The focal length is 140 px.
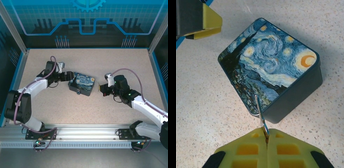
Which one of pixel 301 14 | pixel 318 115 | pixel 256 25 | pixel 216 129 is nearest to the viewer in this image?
pixel 318 115

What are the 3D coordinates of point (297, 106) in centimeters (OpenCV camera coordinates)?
(6.8, 4.0, 24.6)

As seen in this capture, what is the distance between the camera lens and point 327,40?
0.274m

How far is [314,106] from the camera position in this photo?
232 millimetres

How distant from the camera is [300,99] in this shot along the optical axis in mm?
232

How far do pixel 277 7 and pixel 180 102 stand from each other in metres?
0.401

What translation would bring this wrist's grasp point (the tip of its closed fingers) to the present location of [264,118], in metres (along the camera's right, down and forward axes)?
(0.003, 0.019, 0.121)

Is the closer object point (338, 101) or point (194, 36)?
point (338, 101)

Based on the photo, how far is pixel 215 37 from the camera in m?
0.485

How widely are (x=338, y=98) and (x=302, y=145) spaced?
0.186 meters

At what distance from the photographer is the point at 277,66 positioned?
21.0 centimetres

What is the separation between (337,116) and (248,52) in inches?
7.25

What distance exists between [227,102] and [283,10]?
0.290 meters

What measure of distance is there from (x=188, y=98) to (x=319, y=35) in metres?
0.385

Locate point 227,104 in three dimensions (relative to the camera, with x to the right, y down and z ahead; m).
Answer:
(-0.078, 0.048, 0.327)

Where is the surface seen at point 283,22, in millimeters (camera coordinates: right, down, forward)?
(62, -159, 355)

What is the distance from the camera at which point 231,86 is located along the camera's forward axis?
1.136ft

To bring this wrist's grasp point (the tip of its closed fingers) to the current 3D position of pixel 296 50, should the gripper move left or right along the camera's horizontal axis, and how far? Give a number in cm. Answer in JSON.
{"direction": "right", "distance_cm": 5.0}

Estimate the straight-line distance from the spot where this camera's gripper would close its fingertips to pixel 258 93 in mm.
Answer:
115

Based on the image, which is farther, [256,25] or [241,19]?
[241,19]

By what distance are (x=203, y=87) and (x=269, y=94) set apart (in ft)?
0.872

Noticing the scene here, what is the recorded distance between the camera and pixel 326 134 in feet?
0.675

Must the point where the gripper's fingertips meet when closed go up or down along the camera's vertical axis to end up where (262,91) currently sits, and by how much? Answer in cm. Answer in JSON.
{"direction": "up", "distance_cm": 2.5}

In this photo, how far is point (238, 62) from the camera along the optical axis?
25.7cm

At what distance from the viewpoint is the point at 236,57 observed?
266 millimetres

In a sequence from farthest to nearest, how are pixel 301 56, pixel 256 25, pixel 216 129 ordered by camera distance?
pixel 216 129 > pixel 256 25 > pixel 301 56

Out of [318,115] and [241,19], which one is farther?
[241,19]
